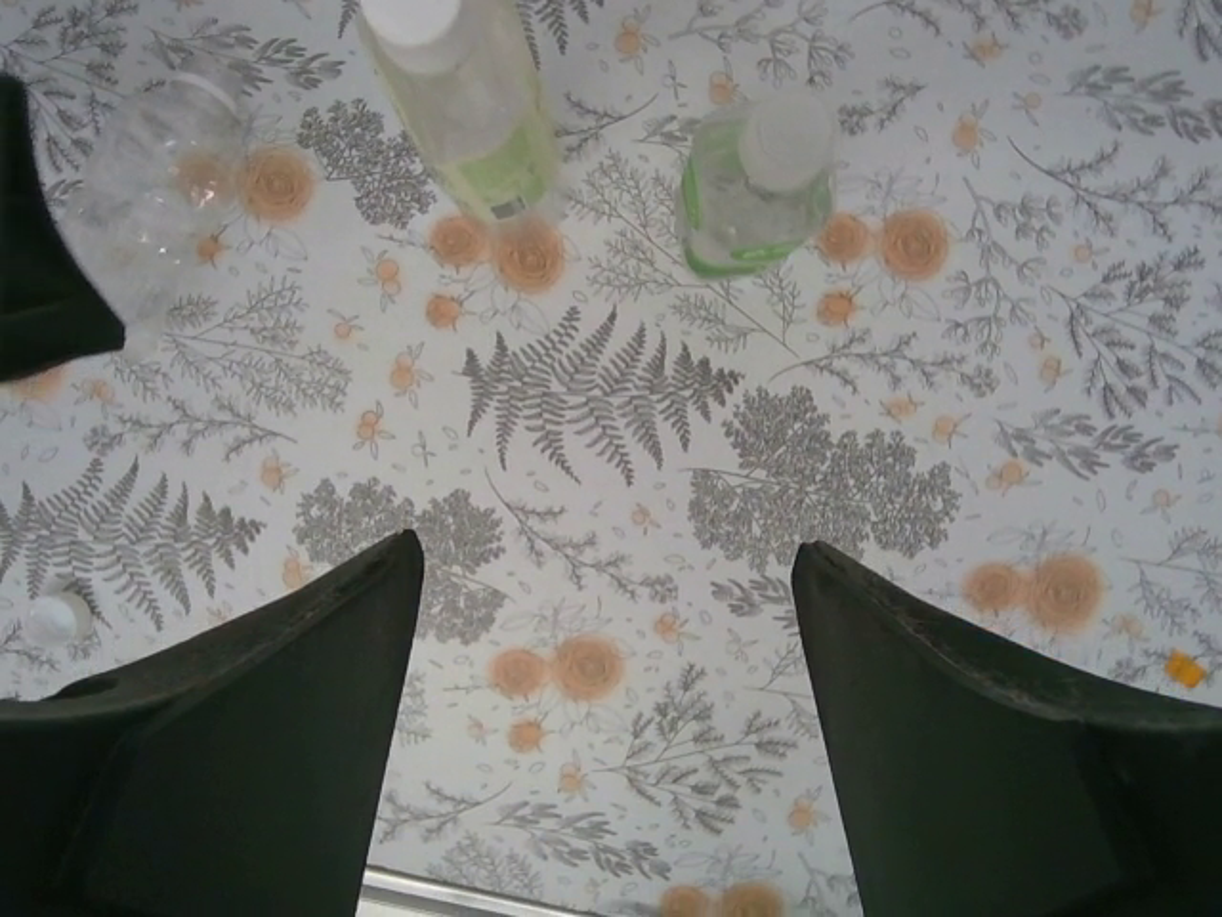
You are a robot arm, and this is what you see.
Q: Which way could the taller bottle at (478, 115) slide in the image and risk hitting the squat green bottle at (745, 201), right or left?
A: Right.
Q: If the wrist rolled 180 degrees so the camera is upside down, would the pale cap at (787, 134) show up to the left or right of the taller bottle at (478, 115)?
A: Left.
